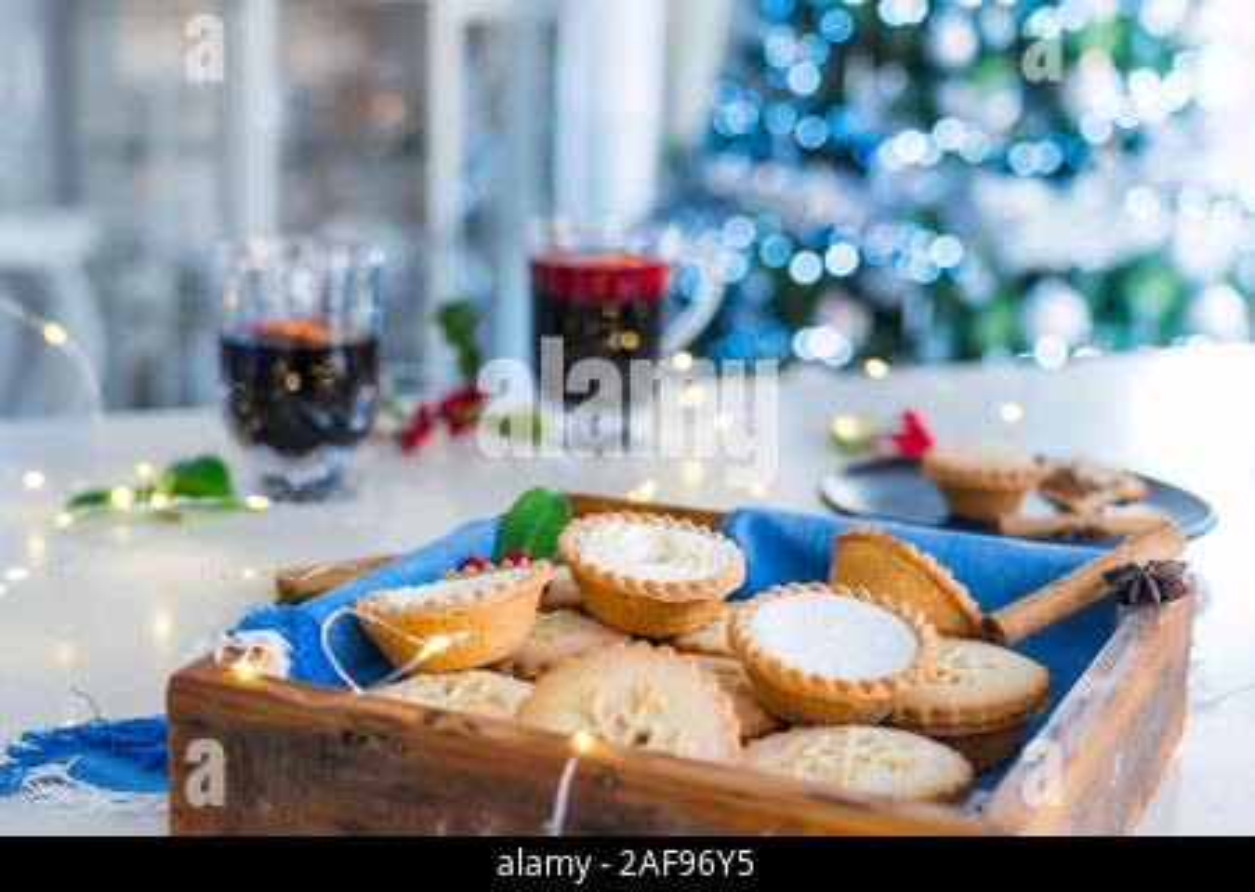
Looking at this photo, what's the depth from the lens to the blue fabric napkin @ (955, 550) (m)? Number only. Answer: 1.085
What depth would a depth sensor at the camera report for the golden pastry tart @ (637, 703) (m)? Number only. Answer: 0.899
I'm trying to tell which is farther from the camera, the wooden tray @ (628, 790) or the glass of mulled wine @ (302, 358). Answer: glass of mulled wine
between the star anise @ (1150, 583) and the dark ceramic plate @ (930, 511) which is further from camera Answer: dark ceramic plate
